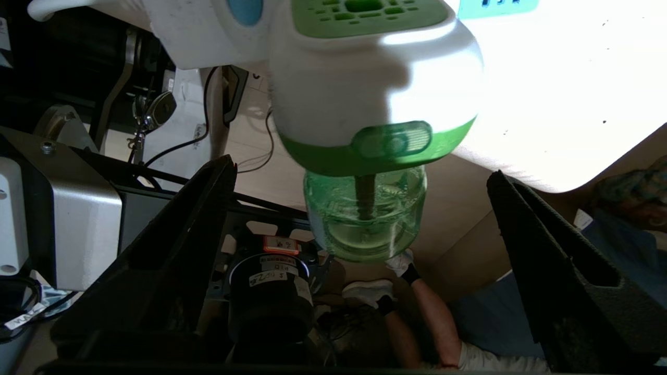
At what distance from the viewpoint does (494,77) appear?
0.200 metres

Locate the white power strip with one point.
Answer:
[208, 31]

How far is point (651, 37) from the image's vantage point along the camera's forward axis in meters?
0.196

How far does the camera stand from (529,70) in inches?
7.83

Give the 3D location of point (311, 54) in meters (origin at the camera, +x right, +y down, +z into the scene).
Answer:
(-0.004, -0.027, 0.070)

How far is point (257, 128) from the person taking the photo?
107.6 cm

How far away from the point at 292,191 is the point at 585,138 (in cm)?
106.1

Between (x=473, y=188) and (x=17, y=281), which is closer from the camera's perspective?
(x=17, y=281)

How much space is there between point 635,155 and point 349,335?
150.2cm

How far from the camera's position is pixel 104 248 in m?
0.331

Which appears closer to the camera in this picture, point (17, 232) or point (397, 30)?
point (397, 30)

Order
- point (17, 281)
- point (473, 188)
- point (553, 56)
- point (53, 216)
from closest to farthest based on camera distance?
point (553, 56), point (53, 216), point (17, 281), point (473, 188)

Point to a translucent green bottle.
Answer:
(365,213)

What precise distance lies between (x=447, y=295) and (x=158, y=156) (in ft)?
4.540

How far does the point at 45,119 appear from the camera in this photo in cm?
36.5

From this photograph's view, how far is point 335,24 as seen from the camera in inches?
2.94

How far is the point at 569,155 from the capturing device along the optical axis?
255 mm

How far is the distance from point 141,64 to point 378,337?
149.4 centimetres

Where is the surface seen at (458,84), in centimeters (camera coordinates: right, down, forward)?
(2.7, -2.2, 7.2)
